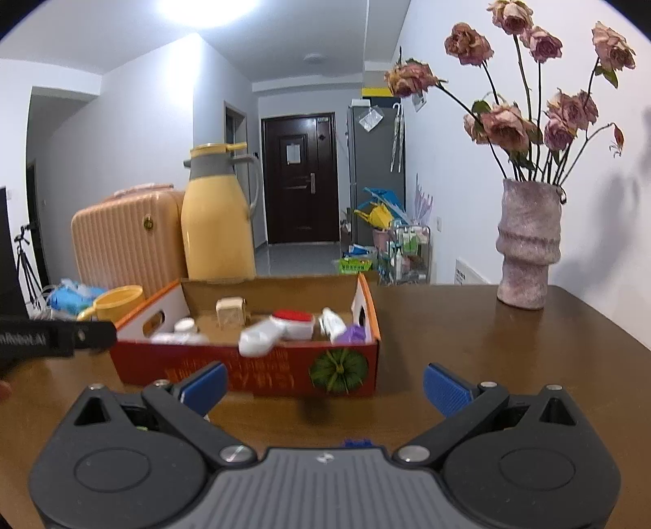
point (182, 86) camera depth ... 84.6 inches.
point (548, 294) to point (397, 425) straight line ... 21.1 inches.
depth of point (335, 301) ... 19.9 inches.
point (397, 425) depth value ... 10.5 inches.
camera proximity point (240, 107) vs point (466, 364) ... Point (466, 364).
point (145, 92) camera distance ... 85.0 inches.
